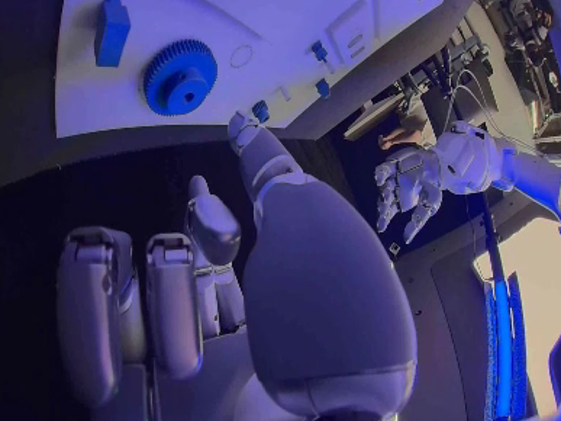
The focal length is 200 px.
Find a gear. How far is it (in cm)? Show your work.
Position in the image: (181, 77)
Endpoints: (179, 41), (179, 115)
Size in pixels = 115 - 41 = 74 px
True size ≈ 4.7 cm
Distance from the camera = focal length × true size / size in pixels = 200 × 4.7 / 74 = 12.7 cm
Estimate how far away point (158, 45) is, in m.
0.10
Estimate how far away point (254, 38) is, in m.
0.14
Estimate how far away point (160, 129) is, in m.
0.18
